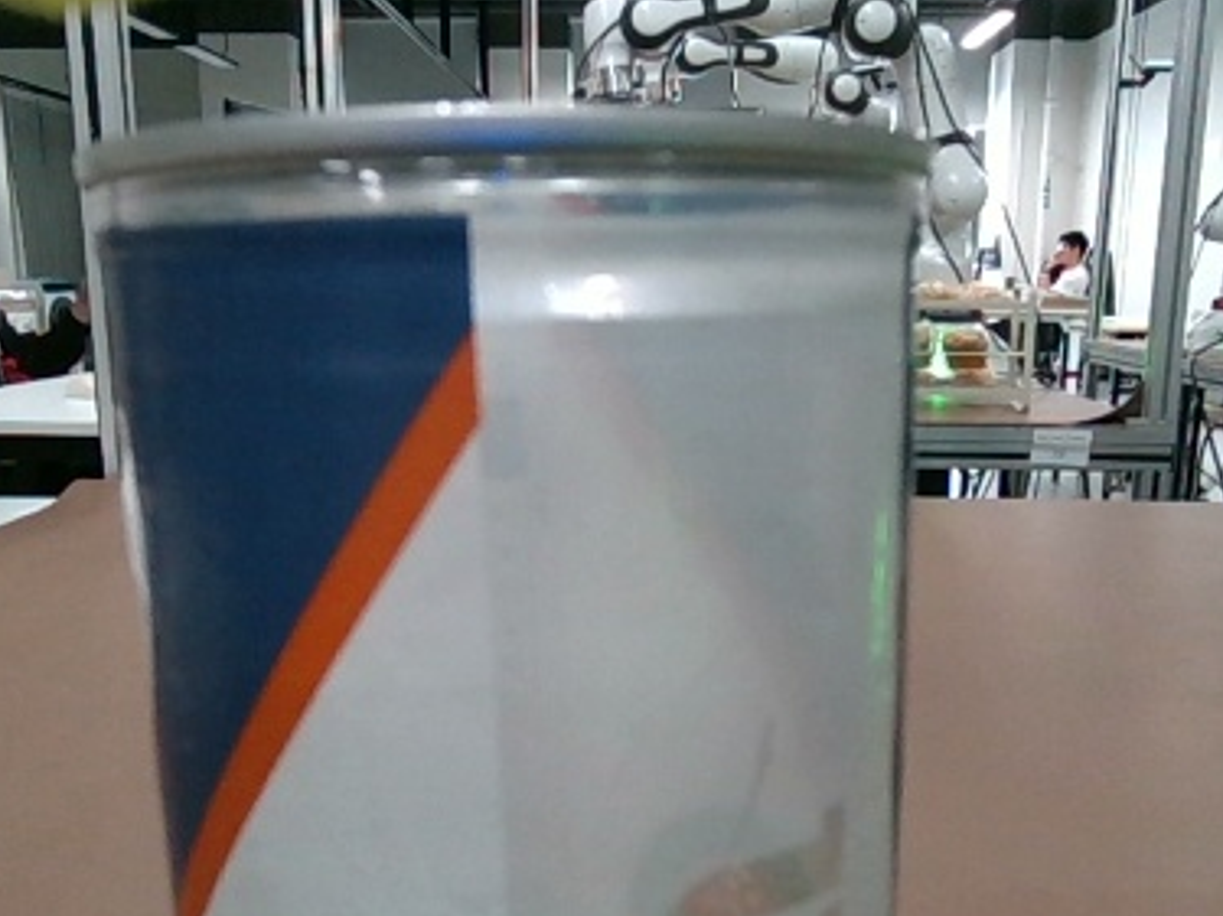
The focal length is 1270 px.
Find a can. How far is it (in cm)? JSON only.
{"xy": [513, 405], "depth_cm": 8.3}
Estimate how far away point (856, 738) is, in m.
0.101
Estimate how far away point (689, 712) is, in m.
0.091
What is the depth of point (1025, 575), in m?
0.857
